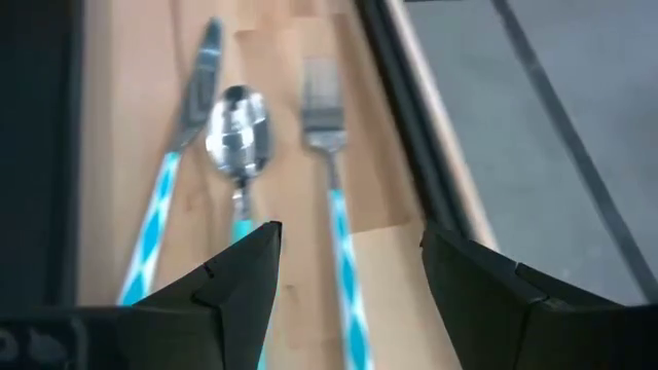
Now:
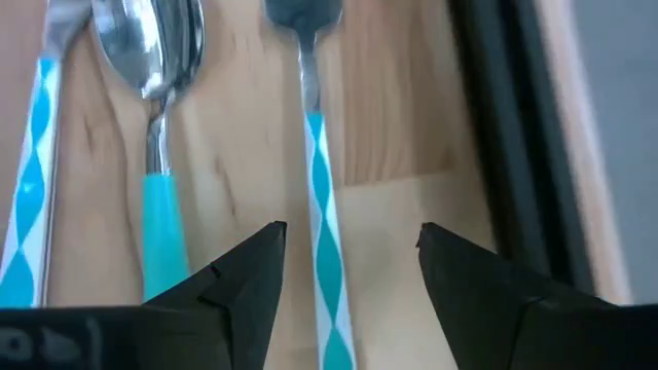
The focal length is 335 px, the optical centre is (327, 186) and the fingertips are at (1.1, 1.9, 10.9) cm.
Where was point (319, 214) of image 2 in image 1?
[339, 247]
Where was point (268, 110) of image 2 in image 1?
[306, 190]
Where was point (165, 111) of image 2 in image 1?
[242, 188]
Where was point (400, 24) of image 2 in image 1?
[375, 144]
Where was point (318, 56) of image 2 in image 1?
[333, 160]
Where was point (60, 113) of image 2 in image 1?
[175, 185]
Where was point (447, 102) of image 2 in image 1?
[403, 184]
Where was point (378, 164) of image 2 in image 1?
[371, 220]
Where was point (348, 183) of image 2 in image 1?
[355, 231]
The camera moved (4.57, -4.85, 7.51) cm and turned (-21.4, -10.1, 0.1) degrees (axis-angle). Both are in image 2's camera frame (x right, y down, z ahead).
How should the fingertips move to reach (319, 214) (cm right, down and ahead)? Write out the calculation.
Same point in image 1: (339, 247)
Lens distortion: small
Without the rotation = (339, 247) rotated by (21.4, 10.1, -0.1) degrees = (400, 120)
Shift in y = 120 - 214 = -94 px
Pixels from centre = 120 - 186 = -66 px
Depth = (focal length * move down - pixels from centre * move ahead) / shift = (335 * (-4.85) - (-66) * 7.51) / (-94) = (-1624.75 - (-495.66)) / (-94) = -1129.09 / (-94) = 12.0 cm
Right of the camera = (x - centre x) * depth / focal length = (319 - 327) * 12.0 / 335 = -0.3 cm
Down from the camera = (y - centre y) * depth / focal length = (214 - 186) * 12.0 / 335 = 1.0 cm
Offset = (right, down, depth) - fingertips = (-0.3, 1.0, 12.0) - (1.1, 1.9, 10.9) = (-1.4, -0.9, 1.1) cm
Would the fingertips close on that exact spot? maybe
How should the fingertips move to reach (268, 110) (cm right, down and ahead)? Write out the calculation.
Same point in image 1: (306, 190)
Lens distortion: small
Without the rotation = (306, 190) rotated by (21.4, 10.1, -0.1) degrees = (366, 59)
Shift in x = 366 - 268 = 98 px
Pixels from centre = 366 - 327 = 39 px
Depth = (focal length * move right - pixels from centre * move ahead) / shift = (335 * 4.57 - 39 * 7.51) / 98 = (1530.95 - 292.89) / 98 = 1238.06 / 98 = 12.6 cm
Right of the camera = (x - centre x) * depth / focal length = (268 - 327) * 12.6 / 335 = -2.2 cm
Down from the camera = (y - centre y) * depth / focal length = (110 - 186) * 12.6 / 335 = -2.9 cm
Offset = (right, down, depth) - fingertips = (-2.2, -2.9, 12.6) - (1.1, 1.9, 10.9) = (-3.3, -4.8, 1.7) cm
Would the fingertips close on that exact spot? no
